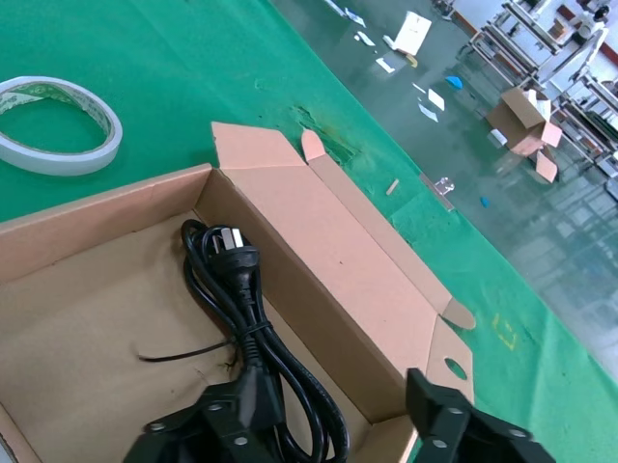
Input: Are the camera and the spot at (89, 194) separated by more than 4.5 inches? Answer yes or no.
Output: yes
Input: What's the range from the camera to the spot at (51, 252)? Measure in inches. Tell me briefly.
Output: Close to 8.8 inches.
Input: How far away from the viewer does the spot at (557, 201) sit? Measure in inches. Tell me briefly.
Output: 152.7 inches or so.
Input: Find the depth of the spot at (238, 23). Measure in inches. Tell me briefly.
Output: 22.6 inches or so.
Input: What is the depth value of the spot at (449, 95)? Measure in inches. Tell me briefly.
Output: It's about 150.9 inches away.
